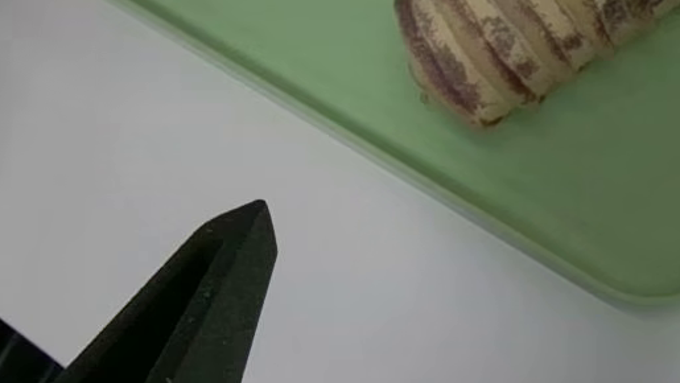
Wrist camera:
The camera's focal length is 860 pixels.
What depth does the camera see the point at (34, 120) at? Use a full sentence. Seen from the camera, the point at (34, 120) lies at a depth of 41.1cm.
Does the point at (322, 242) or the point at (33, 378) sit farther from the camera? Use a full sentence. In this photo, of the point at (322, 242) and the point at (33, 378), the more distant one is the point at (33, 378).
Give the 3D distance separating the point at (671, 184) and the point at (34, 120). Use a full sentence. The real-world distance between the point at (671, 184) and the point at (34, 120) is approximately 27.5cm.
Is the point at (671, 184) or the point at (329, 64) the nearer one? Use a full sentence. Of the point at (329, 64) and the point at (671, 184), the one nearer the lens is the point at (671, 184).
